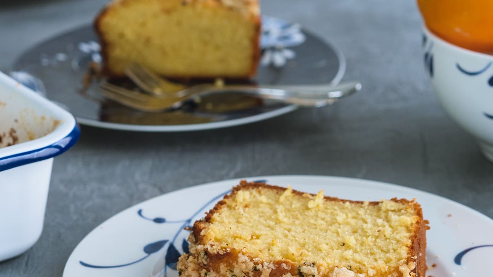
If you measured the fork on gray plate at pixel (201, 91) with a tape, what would you get along its longest side, in millimetres? Reply in plain English.
Along its longest axis, the fork on gray plate at pixel (201, 91) measures 156 millimeters.

Along whichever side is longest, how long is the gray saucer at pixel (222, 111), in millimetres? Reply in plain English.
Along its longest axis, the gray saucer at pixel (222, 111) measures 209 millimeters.

Measure the gray saucer at pixel (222, 111) to the fork on gray plate at pixel (201, 91), straight line. Report lengths in millimetres. Reply in plain English.
Between the gray saucer at pixel (222, 111) and the fork on gray plate at pixel (201, 91), the distance is 27 millimeters.

